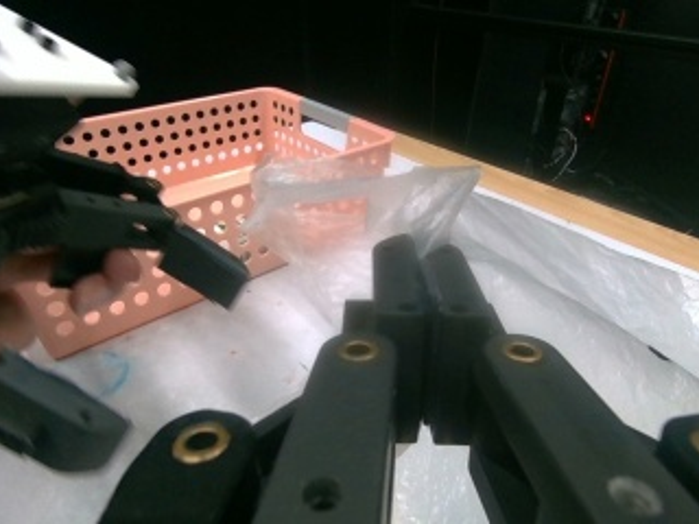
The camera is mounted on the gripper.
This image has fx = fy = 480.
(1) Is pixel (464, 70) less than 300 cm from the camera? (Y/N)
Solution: Y
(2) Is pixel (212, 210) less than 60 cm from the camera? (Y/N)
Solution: Y
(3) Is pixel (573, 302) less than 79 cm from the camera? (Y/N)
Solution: Y
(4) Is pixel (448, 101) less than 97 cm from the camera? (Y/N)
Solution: N
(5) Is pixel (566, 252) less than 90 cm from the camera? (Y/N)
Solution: Y
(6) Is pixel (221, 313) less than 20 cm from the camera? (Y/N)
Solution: N
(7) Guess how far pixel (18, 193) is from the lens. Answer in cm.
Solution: 17 cm
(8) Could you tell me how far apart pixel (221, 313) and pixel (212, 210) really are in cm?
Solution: 7 cm
